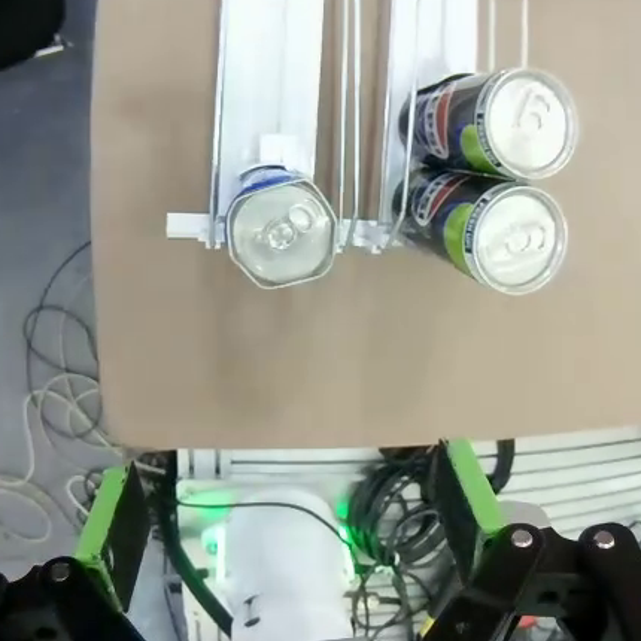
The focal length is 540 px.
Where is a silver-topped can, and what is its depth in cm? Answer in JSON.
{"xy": [280, 219], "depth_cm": 24.0}
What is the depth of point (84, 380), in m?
1.379
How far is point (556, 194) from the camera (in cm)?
38.9
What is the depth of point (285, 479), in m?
0.594
